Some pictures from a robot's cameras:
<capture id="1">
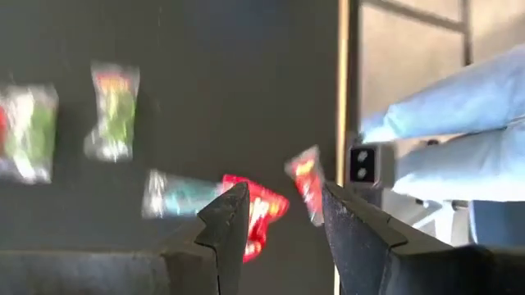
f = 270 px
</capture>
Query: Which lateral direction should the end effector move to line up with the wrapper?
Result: Left
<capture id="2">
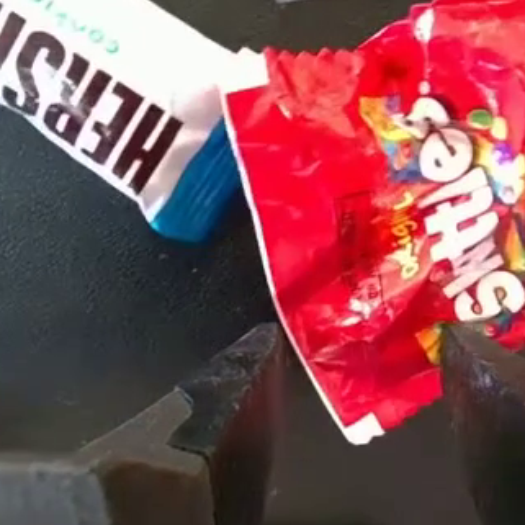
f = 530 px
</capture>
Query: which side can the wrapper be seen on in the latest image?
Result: Right
